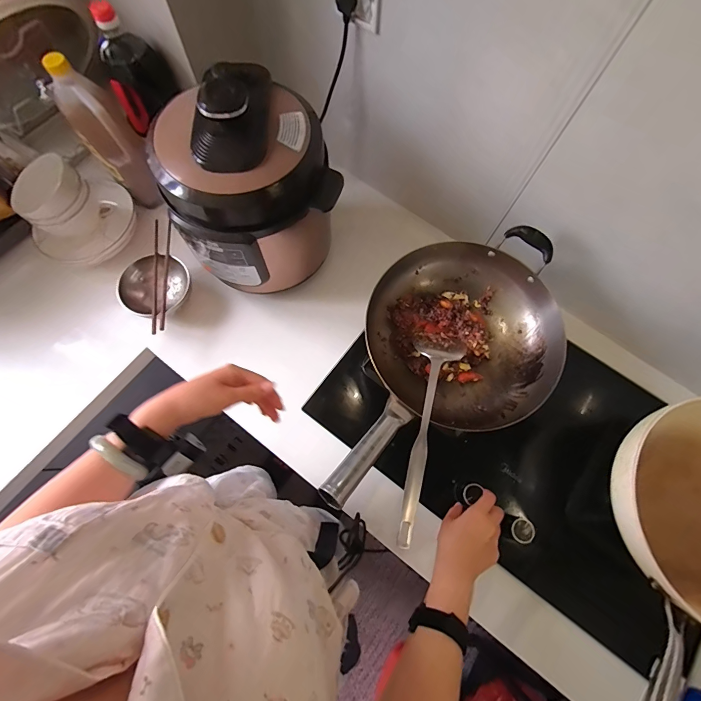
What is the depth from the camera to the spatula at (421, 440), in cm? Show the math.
Edges: (426, 345), (406, 549)
Real size across the view ≈ 29.9 cm
Apparent size = √((426 − 406)² + (549 − 345)²) = 205 px
Focal length ≈ 360 px
Distance = focal length × real size / apparent size = 360 × 29.9 / 205 = 52.5 cm
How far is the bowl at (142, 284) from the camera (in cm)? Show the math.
Edges: (117, 286), (190, 286)
Real size across the view ≈ 14.5 cm
Apparent size = 190 − 117 = 73 px
Distance = focal length × real size / apparent size = 360 × 14.5 / 73 = 71.5 cm
